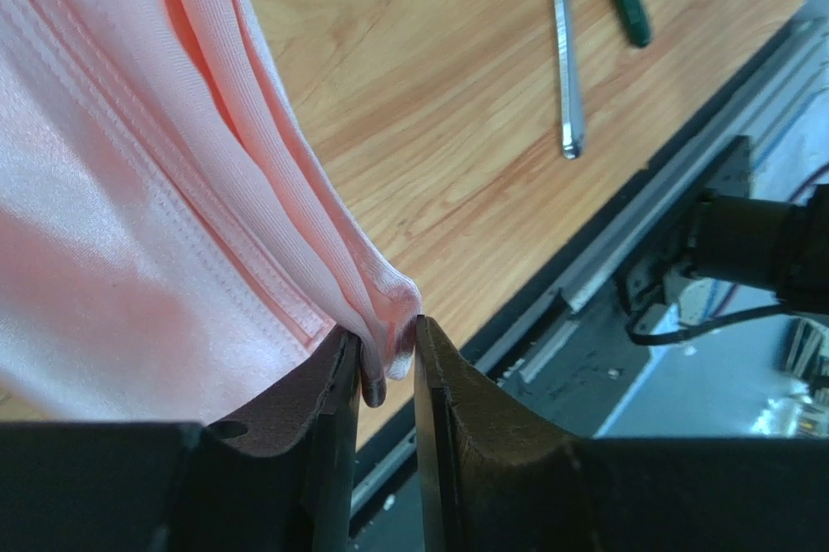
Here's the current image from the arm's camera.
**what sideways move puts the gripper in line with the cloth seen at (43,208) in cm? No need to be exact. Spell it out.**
nine centimetres left

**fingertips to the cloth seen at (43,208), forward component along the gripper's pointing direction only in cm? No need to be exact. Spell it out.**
two centimetres

